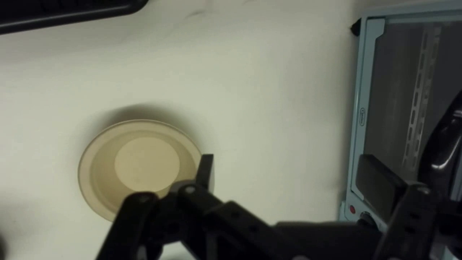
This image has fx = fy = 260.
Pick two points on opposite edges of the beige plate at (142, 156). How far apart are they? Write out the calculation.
True span: about 15.2 cm
Edge pixels: (80, 188), (187, 137)
Span in pixels = sqrt((187 - 80)^2 + (188 - 137)^2) = 119 px
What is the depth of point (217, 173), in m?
0.406
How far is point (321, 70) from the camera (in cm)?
38.0
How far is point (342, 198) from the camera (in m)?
0.477
